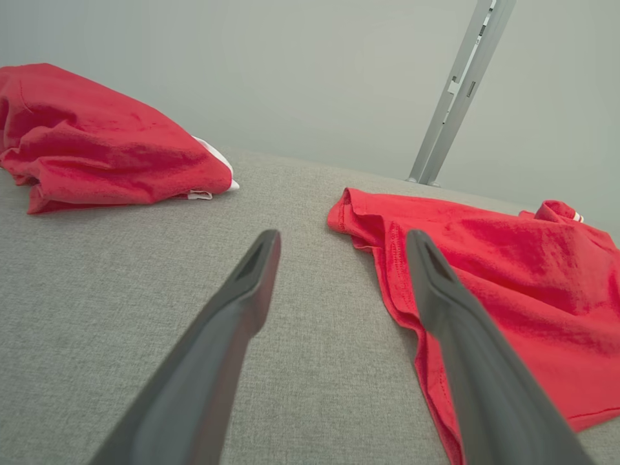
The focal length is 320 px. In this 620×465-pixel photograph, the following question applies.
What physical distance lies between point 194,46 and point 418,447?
2.434 feet

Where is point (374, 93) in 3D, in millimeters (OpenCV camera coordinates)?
(144, -311, 687)

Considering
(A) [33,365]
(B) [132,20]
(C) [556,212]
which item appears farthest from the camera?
(B) [132,20]

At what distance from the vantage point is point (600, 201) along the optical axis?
0.823m

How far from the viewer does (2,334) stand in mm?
190

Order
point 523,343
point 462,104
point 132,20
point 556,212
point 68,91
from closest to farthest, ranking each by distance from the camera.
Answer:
point 523,343, point 68,91, point 556,212, point 132,20, point 462,104

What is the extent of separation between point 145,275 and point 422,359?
206 mm

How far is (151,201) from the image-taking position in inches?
11.65

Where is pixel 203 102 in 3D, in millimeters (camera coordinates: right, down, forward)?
(-234, -287, 703)

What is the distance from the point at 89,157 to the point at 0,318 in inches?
4.99

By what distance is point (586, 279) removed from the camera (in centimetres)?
26.0

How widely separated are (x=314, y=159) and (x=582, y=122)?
66.6cm

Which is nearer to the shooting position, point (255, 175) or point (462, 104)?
point (255, 175)

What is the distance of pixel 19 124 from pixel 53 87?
0.039 m

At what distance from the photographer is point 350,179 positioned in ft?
1.428

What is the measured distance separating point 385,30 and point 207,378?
28.55 inches

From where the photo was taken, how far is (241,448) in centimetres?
16.9

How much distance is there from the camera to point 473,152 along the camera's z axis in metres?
0.768

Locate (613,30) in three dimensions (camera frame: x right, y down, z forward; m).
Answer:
(0.650, -0.436, 0.589)

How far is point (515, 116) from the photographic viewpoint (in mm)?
710

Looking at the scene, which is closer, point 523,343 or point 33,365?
point 33,365

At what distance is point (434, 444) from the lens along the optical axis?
0.182 m

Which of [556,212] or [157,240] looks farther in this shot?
[556,212]
